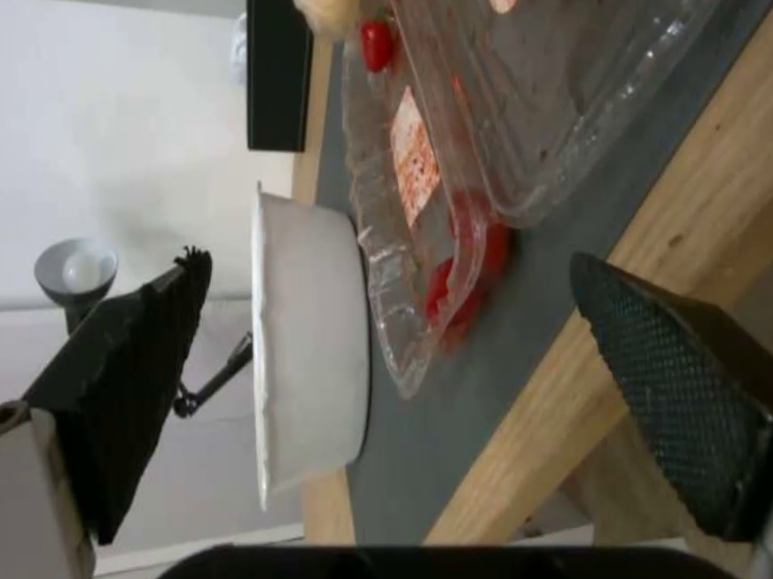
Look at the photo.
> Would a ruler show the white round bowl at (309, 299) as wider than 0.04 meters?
yes
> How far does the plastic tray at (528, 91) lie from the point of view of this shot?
0.166 meters
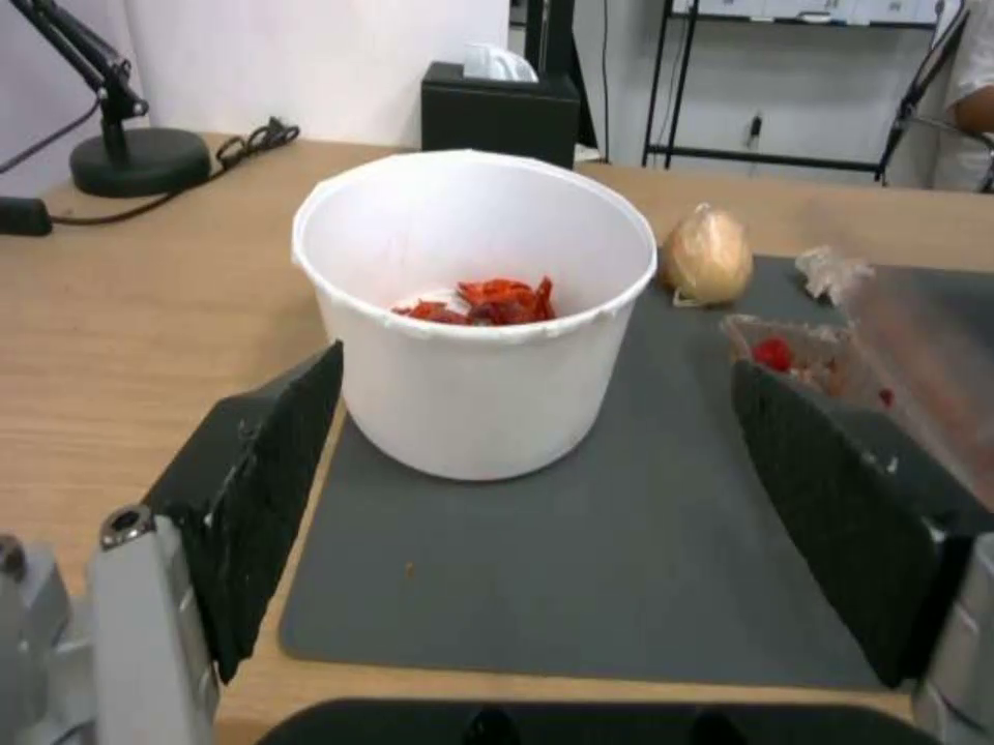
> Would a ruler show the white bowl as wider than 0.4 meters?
no
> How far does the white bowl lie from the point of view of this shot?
0.255 meters
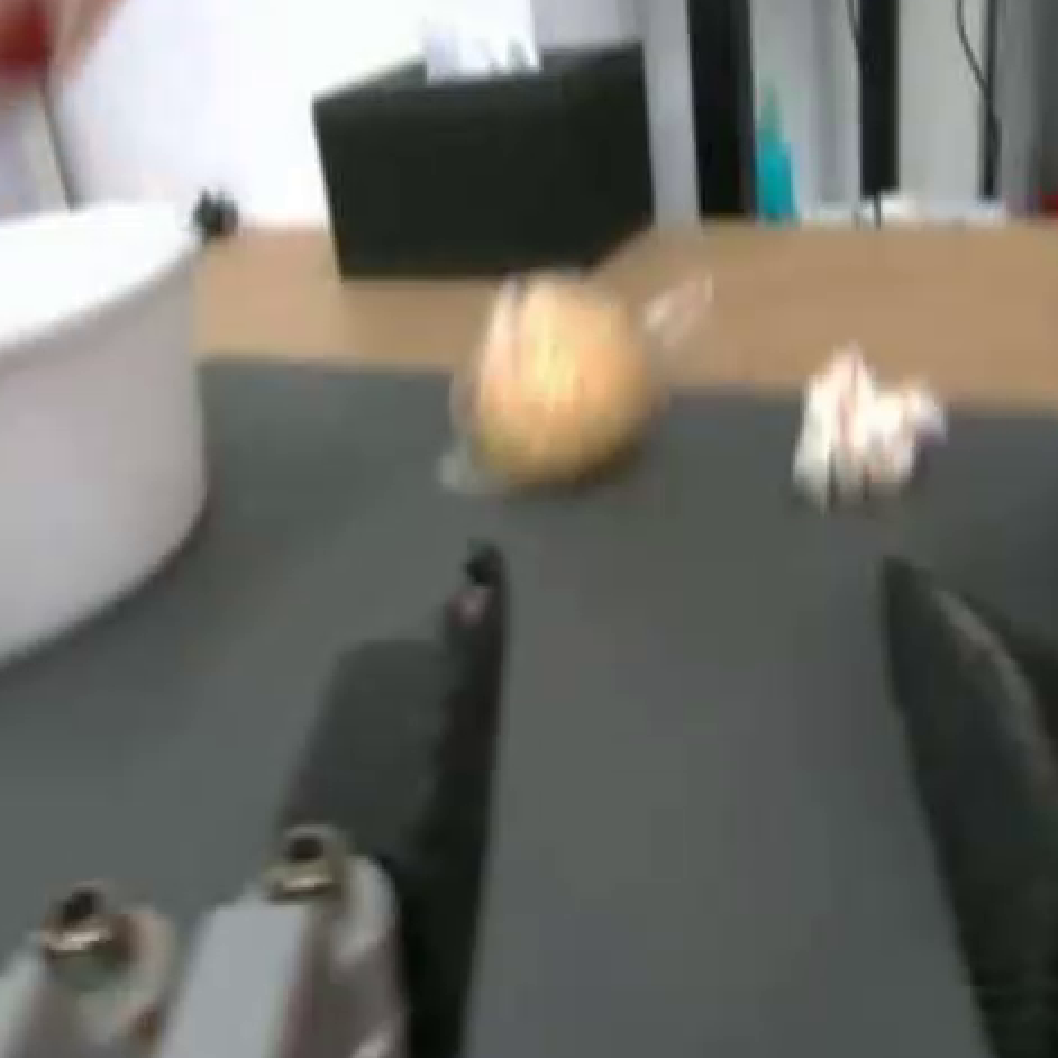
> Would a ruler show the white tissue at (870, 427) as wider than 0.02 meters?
yes
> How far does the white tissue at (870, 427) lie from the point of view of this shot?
0.428 meters
